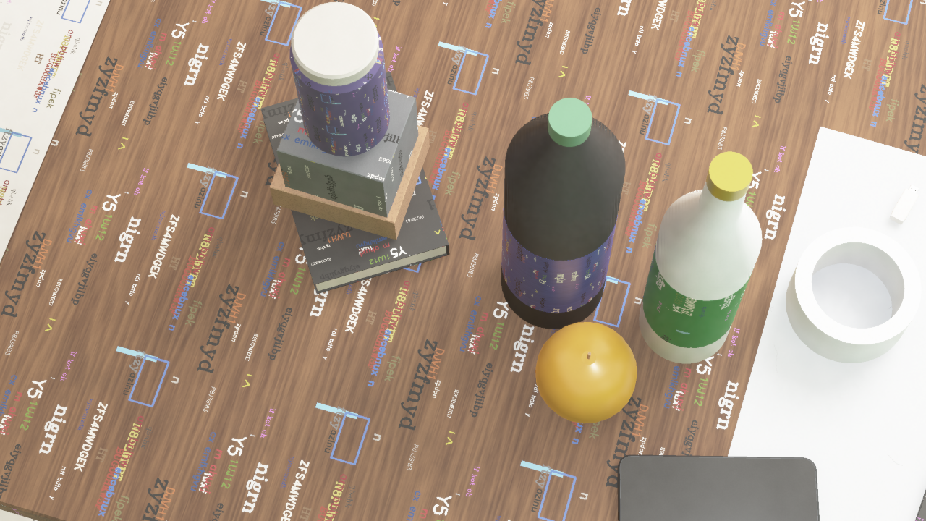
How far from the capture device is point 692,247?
1304mm

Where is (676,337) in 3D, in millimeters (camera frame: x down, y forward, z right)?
(62, 1442, 171)

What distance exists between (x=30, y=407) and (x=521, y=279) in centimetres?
42.1

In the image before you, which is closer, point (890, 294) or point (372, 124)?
point (372, 124)

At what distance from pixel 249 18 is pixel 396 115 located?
253mm

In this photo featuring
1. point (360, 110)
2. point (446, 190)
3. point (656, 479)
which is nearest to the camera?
point (360, 110)

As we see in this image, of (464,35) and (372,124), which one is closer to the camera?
(372,124)

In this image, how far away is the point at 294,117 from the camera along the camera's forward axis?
1.435 meters

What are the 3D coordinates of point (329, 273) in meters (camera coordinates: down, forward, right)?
(0.011, 1.501, -0.112)

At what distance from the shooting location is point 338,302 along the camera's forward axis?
4.976 ft

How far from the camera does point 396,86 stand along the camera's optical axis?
1.592 metres

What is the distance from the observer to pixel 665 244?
1328 millimetres

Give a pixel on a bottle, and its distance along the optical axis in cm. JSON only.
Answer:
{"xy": [560, 215], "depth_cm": 128.8}

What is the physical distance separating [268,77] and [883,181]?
547 mm

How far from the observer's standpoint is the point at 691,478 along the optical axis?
1449 millimetres

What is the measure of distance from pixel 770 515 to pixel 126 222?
23.47 inches

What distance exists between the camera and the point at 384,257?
59.32 inches

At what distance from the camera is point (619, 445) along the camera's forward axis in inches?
57.83
